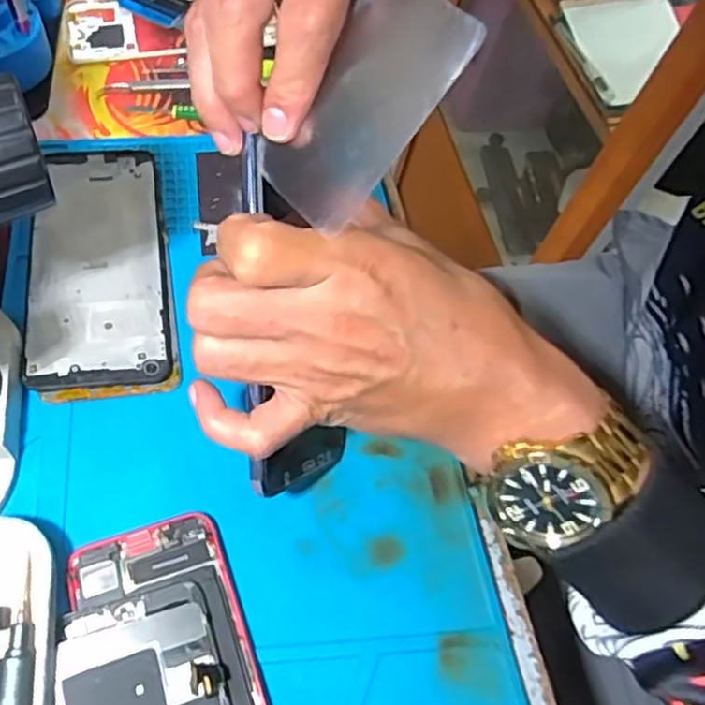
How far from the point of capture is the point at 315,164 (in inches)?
9.70

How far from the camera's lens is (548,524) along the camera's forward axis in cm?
27.0

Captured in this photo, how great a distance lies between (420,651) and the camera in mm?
308

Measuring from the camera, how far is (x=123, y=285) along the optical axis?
35.4cm

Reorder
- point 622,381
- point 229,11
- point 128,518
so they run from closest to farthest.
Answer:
point 229,11 < point 128,518 < point 622,381

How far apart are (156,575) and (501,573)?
155mm

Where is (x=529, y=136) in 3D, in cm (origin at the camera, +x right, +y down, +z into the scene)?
(26.0, -33.1, 105.4)

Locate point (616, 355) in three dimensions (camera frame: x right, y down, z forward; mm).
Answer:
(175, -2, 507)

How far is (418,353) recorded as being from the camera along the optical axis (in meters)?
0.255

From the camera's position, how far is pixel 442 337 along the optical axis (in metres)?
0.258

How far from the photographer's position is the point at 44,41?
41.1 cm

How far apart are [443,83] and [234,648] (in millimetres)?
232

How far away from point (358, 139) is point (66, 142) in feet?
0.849

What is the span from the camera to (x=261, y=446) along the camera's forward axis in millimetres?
257

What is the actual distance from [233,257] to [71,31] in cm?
36.0

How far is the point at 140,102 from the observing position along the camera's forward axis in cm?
44.2

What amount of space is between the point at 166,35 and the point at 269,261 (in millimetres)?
340

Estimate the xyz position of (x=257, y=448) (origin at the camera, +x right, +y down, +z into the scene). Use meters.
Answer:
(-0.037, 0.035, 0.257)

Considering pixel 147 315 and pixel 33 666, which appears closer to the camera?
pixel 33 666

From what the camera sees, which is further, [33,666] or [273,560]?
[273,560]

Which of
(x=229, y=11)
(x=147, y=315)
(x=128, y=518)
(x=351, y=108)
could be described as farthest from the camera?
(x=147, y=315)

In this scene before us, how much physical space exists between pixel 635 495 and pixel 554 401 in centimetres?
4.0

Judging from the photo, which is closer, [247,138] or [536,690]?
[247,138]
